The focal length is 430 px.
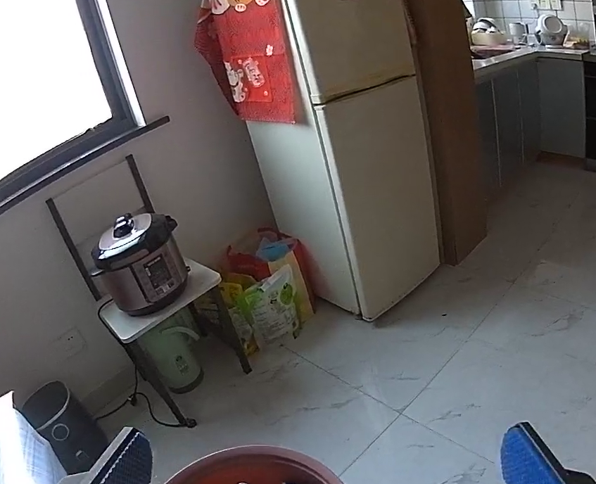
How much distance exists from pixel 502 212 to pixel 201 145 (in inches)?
62.00

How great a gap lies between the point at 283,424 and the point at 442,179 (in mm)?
1130

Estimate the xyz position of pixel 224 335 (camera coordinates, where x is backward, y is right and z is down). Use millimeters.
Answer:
(-1670, -294, 363)

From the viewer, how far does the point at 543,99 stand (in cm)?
245.9

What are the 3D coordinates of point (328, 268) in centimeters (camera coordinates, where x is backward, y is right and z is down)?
(-168.6, 11.8, 10.2)

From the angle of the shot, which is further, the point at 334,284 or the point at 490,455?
the point at 334,284

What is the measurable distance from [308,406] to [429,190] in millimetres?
957

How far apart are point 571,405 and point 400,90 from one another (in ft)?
3.91

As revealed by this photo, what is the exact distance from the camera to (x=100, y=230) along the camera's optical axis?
59.19 inches

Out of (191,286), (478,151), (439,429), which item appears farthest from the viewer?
(478,151)

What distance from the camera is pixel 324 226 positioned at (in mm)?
1567

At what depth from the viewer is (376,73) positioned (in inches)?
53.55

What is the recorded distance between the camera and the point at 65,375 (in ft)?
4.89

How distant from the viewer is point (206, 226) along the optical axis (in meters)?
1.80

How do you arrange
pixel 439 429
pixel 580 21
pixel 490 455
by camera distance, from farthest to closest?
1. pixel 580 21
2. pixel 439 429
3. pixel 490 455

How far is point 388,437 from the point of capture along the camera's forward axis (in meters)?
1.18

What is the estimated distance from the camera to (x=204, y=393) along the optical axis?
5.075ft

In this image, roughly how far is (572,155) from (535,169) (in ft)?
1.03

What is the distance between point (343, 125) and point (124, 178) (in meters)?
0.82

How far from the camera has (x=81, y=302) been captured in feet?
4.94

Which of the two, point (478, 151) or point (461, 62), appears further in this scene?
point (478, 151)

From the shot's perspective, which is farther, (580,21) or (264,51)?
(580,21)

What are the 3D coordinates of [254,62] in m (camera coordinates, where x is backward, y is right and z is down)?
(-1.393, -0.153, -0.619)
